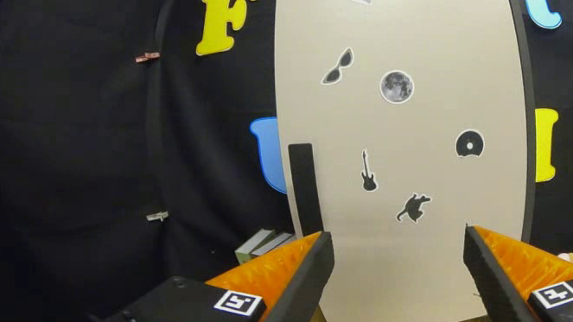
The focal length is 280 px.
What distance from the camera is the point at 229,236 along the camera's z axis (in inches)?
43.65

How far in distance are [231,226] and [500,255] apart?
1.07 m

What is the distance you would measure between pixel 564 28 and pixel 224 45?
129.2cm

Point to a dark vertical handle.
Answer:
[304,188]

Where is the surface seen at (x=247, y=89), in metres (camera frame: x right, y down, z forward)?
(-0.143, -0.268, 0.943)

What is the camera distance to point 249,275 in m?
0.12

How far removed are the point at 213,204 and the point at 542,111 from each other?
128.6 centimetres

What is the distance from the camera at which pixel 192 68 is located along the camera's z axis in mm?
1031

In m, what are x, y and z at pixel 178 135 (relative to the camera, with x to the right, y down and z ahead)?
(-0.437, -0.093, 1.070)

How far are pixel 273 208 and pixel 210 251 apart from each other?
42.7cm

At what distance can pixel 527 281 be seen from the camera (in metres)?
0.07

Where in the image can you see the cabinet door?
[401, 136]

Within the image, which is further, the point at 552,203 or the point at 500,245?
the point at 552,203

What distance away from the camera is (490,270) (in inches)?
3.39

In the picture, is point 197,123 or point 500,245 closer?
point 500,245

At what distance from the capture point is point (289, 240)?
2.339 feet

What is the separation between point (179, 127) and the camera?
3.470ft

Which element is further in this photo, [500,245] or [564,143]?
[564,143]

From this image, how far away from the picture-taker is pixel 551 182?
2.295 feet
